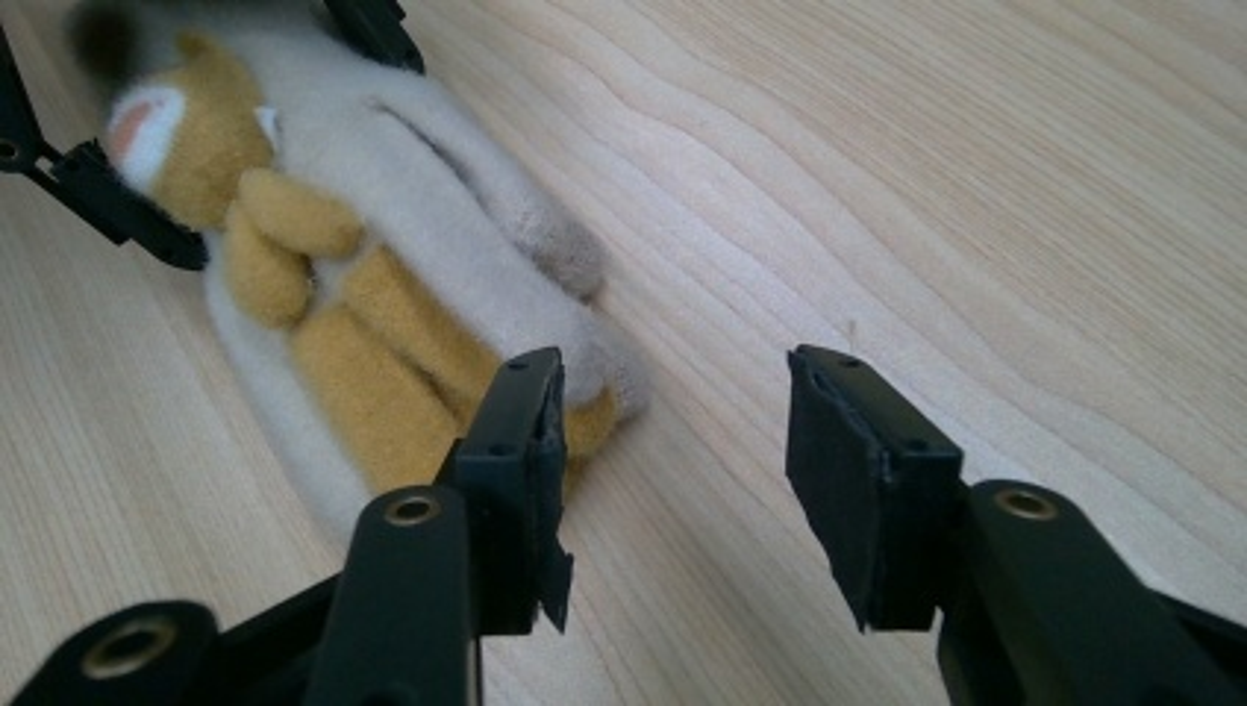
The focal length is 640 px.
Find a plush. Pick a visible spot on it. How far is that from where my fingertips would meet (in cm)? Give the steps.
Where the fingertips would meet: at (673, 390), depth ≈ 11.2 cm
Plush: at (404, 269), depth ≈ 14.4 cm
Ahead = object depth - fingertip depth = 14.4 - 11.2 = 3.2 cm
Right of the fingertips ≈ -5.8 cm
Down from the fingertips ≈ -2.5 cm
Distance = √(ahead² + right² + down²) = √(3.2² + (-5.8)² + (-2.5)²) = 7.1 cm
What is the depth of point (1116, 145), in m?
0.173
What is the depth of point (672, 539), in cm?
14.5
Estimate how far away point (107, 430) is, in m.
0.171
